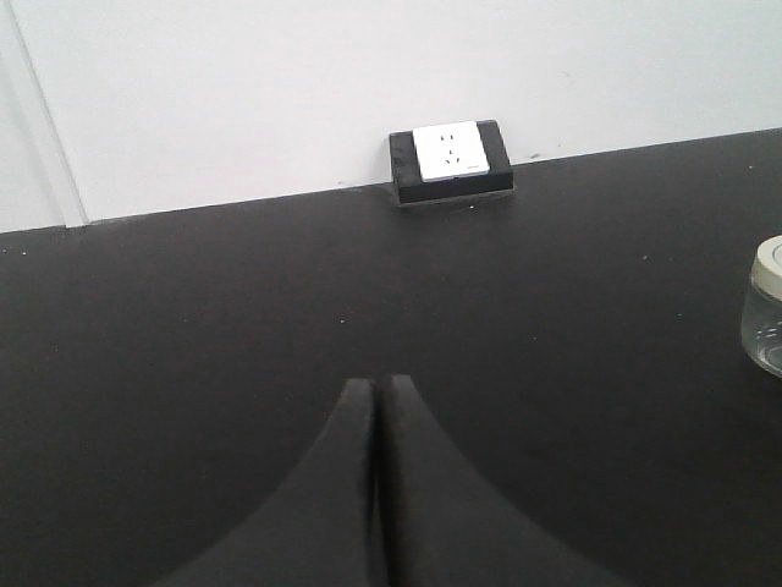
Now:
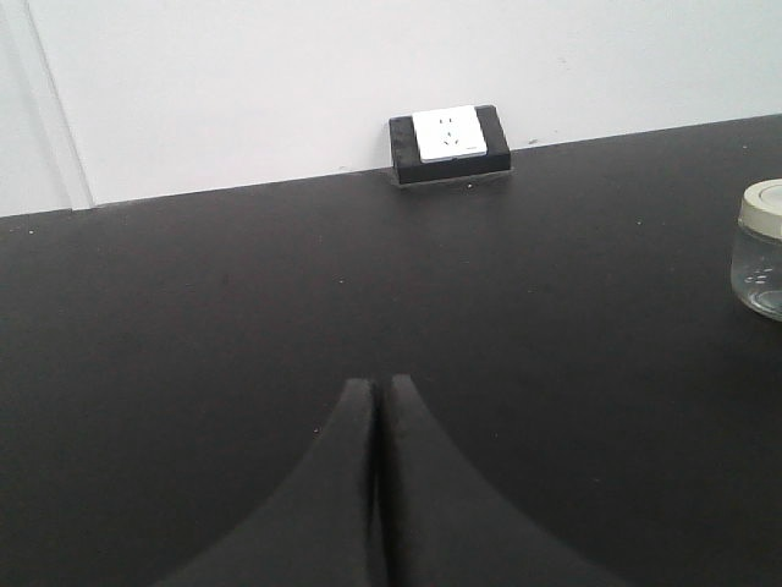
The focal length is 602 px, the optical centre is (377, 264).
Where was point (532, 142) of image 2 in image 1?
[533, 156]
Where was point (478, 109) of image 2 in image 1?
[480, 124]
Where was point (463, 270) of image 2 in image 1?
[466, 309]
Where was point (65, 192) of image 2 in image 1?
[58, 209]
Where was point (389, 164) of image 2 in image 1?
[388, 180]
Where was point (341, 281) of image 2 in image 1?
[341, 320]
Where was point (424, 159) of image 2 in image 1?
[425, 178]
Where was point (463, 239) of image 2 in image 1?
[465, 271]
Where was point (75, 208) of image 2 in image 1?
[68, 225]
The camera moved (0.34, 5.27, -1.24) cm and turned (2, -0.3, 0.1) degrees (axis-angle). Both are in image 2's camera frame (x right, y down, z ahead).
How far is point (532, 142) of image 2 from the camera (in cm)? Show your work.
Same point in image 1: (533, 156)
Lens distortion: small
With the camera's turn undone = (533, 156) rotated by (-2, 0.3, -0.1) degrees = (535, 177)
Shift in y = 177 − 142 = 35 px
Pixels from centre = 177 − 264 = -87 px
Depth = (focal length × move down − pixels from centre × move ahead) / shift = (602 × 5.27 − (-87) × (-1.24)) / 35 = (3172.54 − 107.88) / 35 = 3064.66 / 35 = 87.6 cm
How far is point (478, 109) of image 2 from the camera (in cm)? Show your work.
Same point in image 1: (480, 124)
Lens distortion: small
With the camera's turn undone = (480, 124) rotated by (-2, 0.3, -0.1) degrees = (482, 146)
Shift in y = 146 − 109 = 37 px
Pixels from centre = 146 − 264 = -118 px
Depth = (focal length × move down − pixels from centre × move ahead) / shift = (602 × 5.27 − (-118) × (-1.24)) / 37 = (3172.54 − 146.32) / 37 = 3026.22 / 37 = 81.8 cm
